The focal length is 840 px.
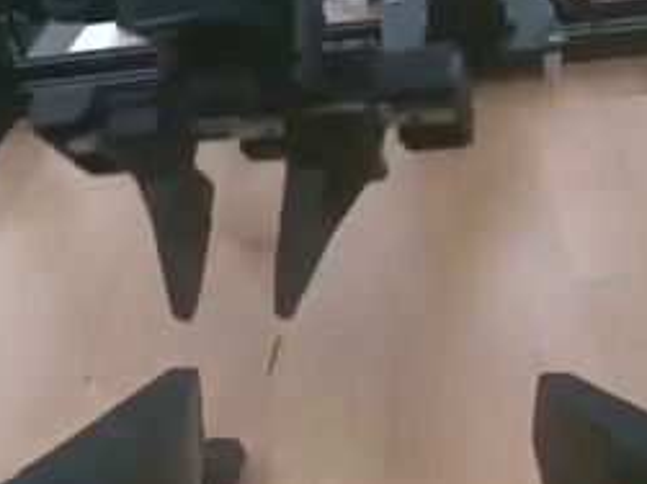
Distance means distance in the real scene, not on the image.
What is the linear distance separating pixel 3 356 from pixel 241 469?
0.160 metres

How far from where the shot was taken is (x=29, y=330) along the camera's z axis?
0.428 meters

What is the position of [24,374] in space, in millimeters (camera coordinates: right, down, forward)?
(-146, 65, 399)

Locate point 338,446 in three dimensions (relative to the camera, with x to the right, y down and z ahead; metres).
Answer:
(0.006, 0.084, 0.339)

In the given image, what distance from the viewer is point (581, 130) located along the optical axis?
0.525 meters

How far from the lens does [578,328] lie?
1.245 ft

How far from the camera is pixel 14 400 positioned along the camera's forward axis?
0.384m

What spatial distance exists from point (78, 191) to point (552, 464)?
1.588 ft

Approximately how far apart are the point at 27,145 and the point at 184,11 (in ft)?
1.193

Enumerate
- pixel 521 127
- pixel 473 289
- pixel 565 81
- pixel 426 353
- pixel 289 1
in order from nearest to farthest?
pixel 289 1 < pixel 426 353 < pixel 473 289 < pixel 521 127 < pixel 565 81

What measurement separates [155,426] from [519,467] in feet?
0.867

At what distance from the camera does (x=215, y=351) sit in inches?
15.60

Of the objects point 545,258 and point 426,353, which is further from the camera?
point 545,258

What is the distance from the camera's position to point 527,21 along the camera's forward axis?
0.603m

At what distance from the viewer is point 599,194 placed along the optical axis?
0.464 m

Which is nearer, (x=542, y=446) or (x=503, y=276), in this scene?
(x=542, y=446)

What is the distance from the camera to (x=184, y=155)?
0.338 metres

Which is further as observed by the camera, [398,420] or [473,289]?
[473,289]

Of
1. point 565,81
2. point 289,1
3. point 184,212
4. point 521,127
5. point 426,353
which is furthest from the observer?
point 565,81

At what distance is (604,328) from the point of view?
377 millimetres

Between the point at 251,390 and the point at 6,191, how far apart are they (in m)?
0.276

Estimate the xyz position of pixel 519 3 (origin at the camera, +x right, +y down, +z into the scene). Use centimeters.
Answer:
(14.1, -17.2, 61.3)

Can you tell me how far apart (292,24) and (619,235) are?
21.9 centimetres
